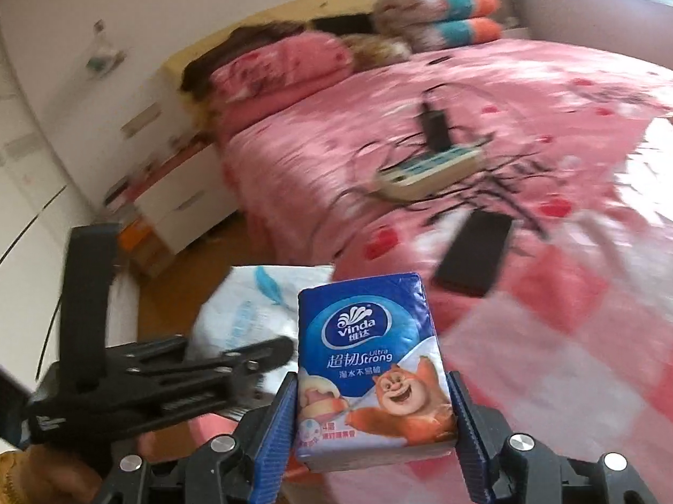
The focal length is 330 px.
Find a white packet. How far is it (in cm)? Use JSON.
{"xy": [246, 312], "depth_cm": 21.8}
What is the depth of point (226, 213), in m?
1.584
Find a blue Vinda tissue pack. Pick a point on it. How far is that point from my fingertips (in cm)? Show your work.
Where the fingertips would meet: at (380, 388), depth: about 12.9 cm
Blue Vinda tissue pack: at (372, 366), depth: about 10.6 cm
Forward = object depth - fingertip depth = 10.6 - 12.9 = -2.3 cm
Right of the fingertips: about -0.3 cm
Down from the fingertips: about -1.4 cm
Straight-line distance = sqrt(forward^2 + right^2 + down^2) = sqrt((-2.3)^2 + (-0.3)^2 + (-1.4)^2) = 2.7 cm
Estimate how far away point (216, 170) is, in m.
1.429
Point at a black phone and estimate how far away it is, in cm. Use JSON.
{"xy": [476, 254], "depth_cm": 34.4}
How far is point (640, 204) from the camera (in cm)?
20.0
